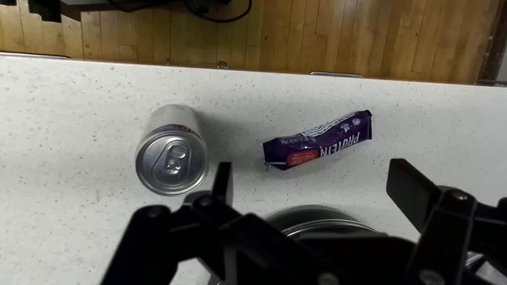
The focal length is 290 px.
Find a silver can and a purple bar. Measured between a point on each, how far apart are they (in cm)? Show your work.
Silver can: at (172, 153), depth ≈ 21.8 cm
Purple bar: at (319, 141), depth ≈ 34.2 cm
Difference in the image plane ≈ 13.7 cm
Depth difference = 34.2 - 21.8 = 12.4 cm
Distance = sqrt(difference in the image plane^2 + depth difference^2) = sqrt(13.7^2 + 12.4^2) = 18.5 cm
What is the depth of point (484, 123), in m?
0.434
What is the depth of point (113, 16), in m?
1.095
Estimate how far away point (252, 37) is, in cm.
122.8
